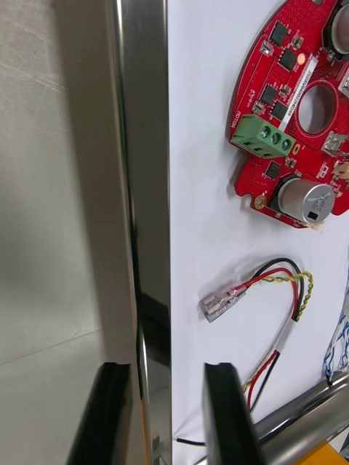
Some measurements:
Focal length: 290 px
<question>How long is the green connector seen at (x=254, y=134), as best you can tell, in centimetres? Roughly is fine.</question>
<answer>2 centimetres</answer>
